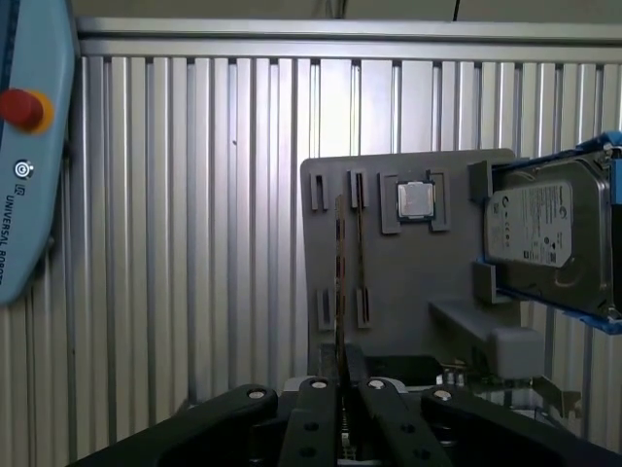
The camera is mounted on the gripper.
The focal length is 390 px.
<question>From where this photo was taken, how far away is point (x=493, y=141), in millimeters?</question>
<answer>367 mm</answer>
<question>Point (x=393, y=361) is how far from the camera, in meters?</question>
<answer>0.334 m</answer>
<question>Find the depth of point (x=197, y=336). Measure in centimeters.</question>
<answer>37.3 cm</answer>
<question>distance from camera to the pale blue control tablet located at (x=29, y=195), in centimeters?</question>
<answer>32.6 cm</answer>
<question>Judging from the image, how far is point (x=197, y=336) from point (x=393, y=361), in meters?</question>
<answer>0.186 m</answer>
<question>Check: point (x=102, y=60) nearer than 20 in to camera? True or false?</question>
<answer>true</answer>
